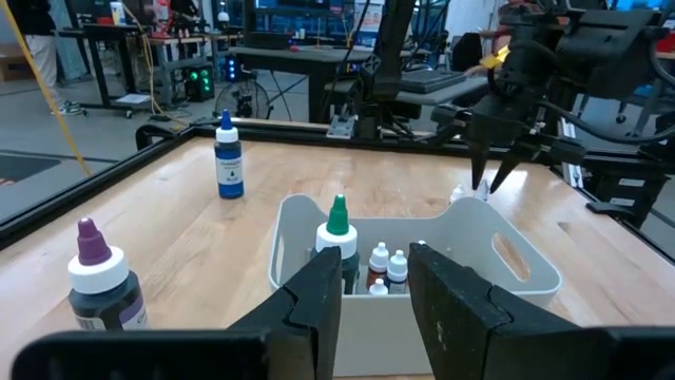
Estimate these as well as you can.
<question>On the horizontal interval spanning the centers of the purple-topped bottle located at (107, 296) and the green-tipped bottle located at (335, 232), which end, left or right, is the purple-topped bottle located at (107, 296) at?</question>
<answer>left</answer>
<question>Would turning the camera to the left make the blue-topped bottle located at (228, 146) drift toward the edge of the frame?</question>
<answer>no</answer>
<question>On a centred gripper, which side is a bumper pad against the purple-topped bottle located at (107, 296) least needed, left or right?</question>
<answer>right</answer>
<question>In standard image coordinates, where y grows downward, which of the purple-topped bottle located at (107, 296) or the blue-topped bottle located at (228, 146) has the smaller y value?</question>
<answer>the blue-topped bottle</answer>
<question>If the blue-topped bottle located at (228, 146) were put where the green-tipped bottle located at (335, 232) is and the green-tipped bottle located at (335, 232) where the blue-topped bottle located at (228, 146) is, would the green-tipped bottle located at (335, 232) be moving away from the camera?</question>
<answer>yes</answer>
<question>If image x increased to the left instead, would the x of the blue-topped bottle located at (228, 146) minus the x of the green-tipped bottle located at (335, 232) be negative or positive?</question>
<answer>positive</answer>
